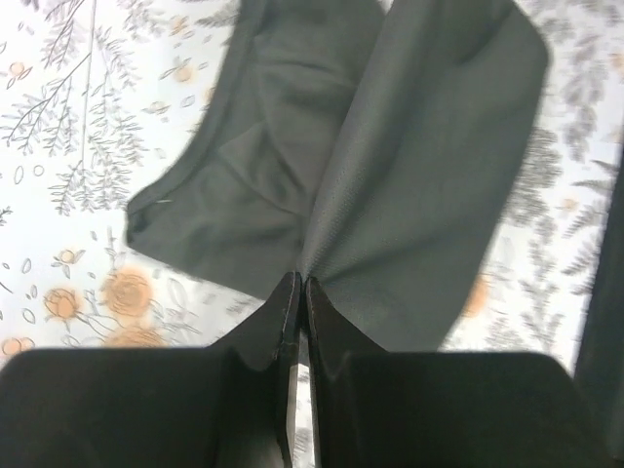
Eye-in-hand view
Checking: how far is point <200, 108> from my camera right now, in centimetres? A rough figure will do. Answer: Maybe 25 cm.
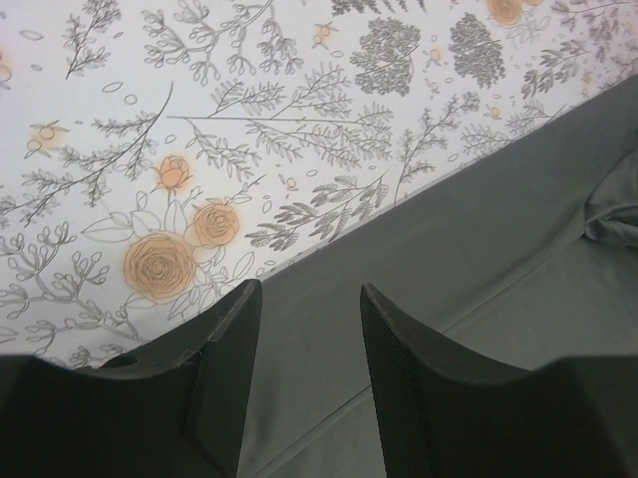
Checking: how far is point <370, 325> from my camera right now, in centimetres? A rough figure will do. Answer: Maybe 12 cm.
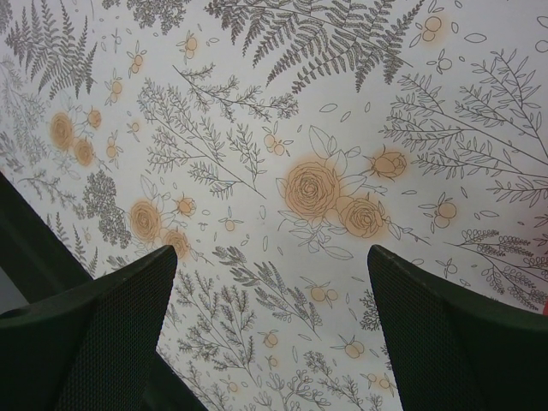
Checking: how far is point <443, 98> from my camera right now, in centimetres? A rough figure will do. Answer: Maybe 20 cm.
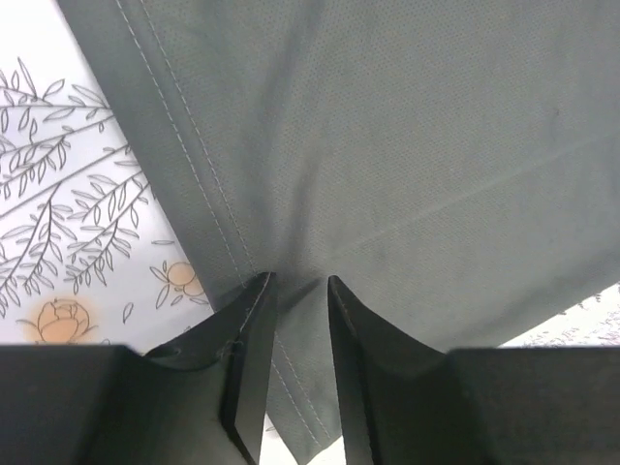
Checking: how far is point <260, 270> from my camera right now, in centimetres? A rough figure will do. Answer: Maybe 15 cm.
